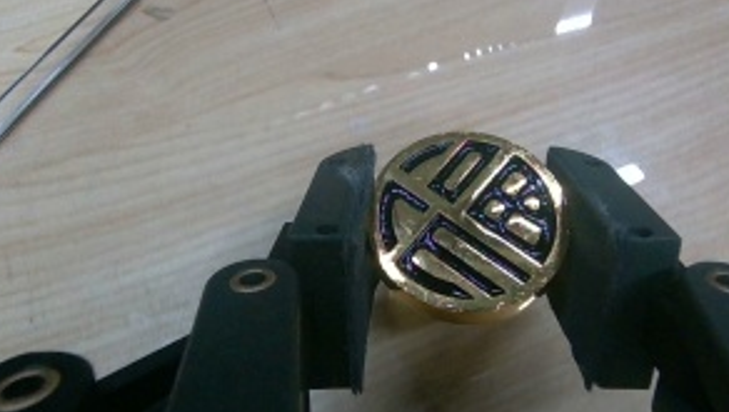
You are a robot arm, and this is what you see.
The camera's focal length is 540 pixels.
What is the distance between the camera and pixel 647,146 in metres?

~0.130 metres.

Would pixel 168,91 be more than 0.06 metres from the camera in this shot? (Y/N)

Y.

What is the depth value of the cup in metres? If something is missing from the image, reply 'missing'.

missing

